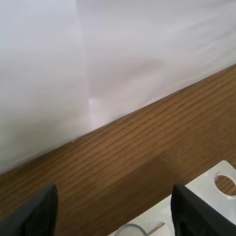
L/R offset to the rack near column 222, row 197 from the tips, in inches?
2.9 in right
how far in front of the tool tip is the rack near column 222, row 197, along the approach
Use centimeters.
Around 3.9 cm
